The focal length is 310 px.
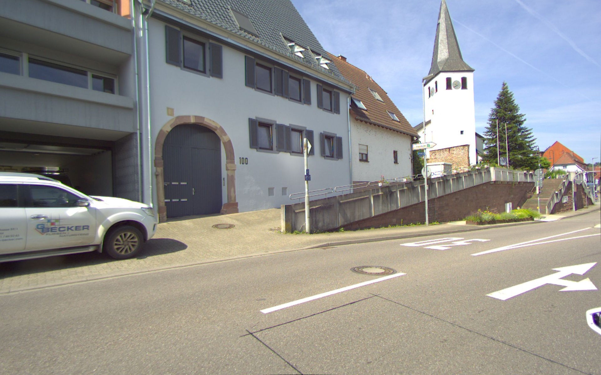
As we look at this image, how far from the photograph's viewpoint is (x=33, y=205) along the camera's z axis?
5.86 meters

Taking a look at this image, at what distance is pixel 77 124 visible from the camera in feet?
31.4

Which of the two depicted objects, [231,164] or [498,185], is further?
[498,185]

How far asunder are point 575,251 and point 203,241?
10.1 m

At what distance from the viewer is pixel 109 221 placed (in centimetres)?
673

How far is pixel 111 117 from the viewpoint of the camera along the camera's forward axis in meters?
10.3

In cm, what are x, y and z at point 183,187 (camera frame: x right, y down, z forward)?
(-488, -8, 1266)

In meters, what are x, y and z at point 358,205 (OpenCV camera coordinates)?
(2.49, 0.67, 13.78)

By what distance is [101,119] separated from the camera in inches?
397

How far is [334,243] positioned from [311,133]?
9.58m

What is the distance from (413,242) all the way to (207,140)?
30.6 feet

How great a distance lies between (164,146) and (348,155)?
39.1 feet

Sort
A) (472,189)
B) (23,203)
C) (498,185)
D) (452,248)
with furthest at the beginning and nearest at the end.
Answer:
(498,185), (472,189), (452,248), (23,203)

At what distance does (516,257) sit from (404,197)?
974 centimetres

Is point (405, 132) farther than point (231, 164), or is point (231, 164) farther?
point (405, 132)

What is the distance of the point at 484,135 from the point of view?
51.5 m

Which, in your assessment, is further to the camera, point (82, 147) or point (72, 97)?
point (82, 147)

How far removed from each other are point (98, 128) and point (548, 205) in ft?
139

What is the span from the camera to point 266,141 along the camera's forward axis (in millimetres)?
15656

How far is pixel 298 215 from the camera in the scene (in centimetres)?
1108

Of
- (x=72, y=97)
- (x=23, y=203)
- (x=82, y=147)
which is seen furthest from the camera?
(x=82, y=147)

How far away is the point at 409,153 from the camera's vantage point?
28.0 m

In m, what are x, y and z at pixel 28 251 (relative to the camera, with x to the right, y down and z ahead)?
(-5.23, 1.13, 5.88)
